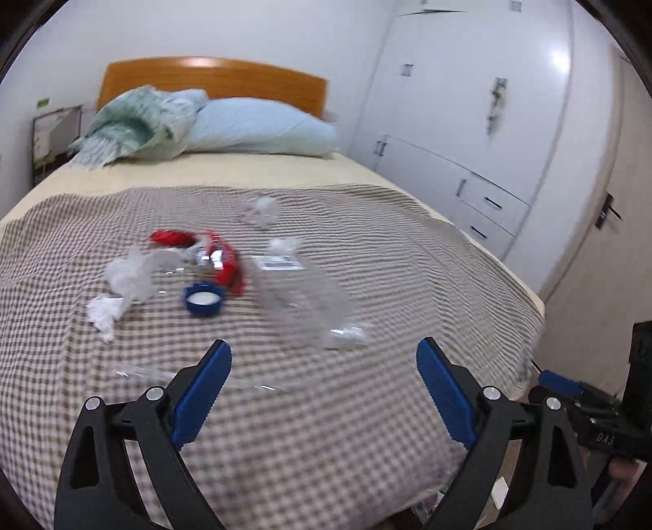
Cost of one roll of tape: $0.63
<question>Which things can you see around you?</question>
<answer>I see a bed with a wooden headboard, a pillow, a checked cover, white cabinets, a door, some plastic items and black grippers.</answer>
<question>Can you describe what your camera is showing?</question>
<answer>A bedroom with a bed under a checked cover, where a few red, blue and clear plastic items and crumpled white pieces lie in front of two black grippers with blue pads.</answer>
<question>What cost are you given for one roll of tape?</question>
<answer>One roll of tape costs $0.63.</answer>
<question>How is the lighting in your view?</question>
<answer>Bright and fairly even</answer>
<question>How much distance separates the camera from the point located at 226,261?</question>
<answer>31.3 cm</answer>
